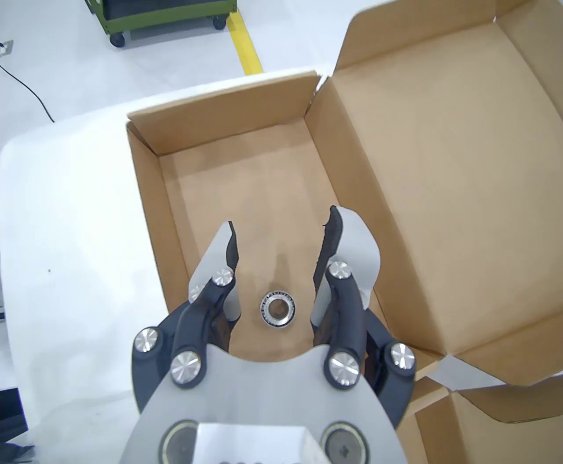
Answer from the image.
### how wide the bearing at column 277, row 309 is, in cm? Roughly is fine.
roughly 4 centimetres

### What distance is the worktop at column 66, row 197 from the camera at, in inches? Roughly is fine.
roughly 10 inches

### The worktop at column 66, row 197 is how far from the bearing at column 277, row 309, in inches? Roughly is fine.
roughly 11 inches

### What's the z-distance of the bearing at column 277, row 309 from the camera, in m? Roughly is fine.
roughly 0.22 metres

